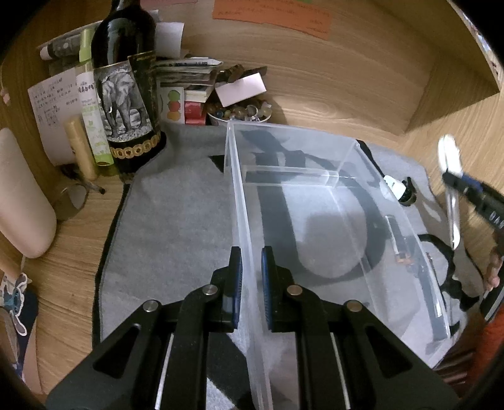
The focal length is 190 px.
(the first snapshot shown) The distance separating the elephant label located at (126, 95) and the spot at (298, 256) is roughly 0.232 m.
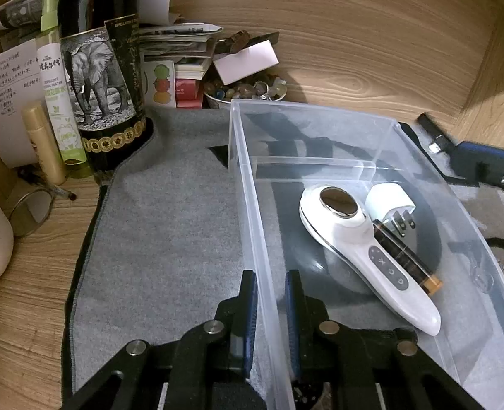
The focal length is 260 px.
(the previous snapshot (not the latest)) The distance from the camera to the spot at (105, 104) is 0.129 m.
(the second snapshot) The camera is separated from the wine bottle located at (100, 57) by 0.142 m.
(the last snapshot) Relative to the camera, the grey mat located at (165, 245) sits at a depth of 0.187 m.
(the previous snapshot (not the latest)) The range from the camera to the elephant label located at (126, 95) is 0.132 m.
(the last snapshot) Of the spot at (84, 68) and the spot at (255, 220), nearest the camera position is the spot at (255, 220).
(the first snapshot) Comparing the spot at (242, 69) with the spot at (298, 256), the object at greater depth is the spot at (242, 69).
